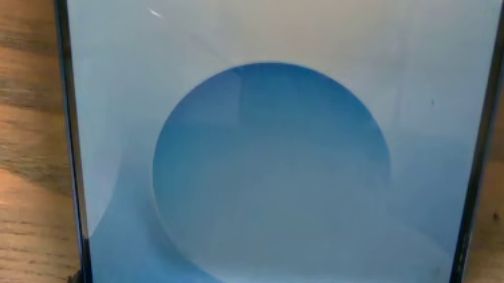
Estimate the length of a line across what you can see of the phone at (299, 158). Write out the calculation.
Real span ≈ 7.4 cm
Edge pixels: (71, 158), (483, 158)
Span in the image = 483 - 71 = 412 px
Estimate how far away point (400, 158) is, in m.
0.076
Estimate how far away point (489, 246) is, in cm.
9.2
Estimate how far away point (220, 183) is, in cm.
7.9
